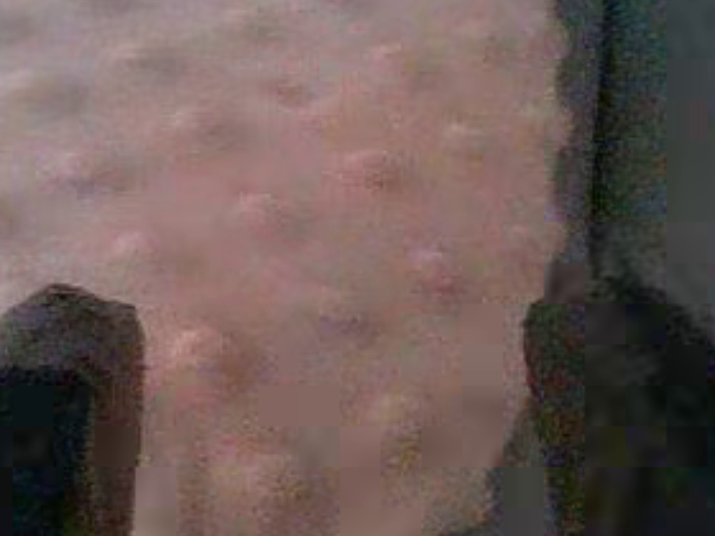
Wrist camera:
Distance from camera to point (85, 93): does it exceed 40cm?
No.
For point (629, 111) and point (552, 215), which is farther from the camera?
Point (629, 111).
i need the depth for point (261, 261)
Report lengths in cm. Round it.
About 15cm.
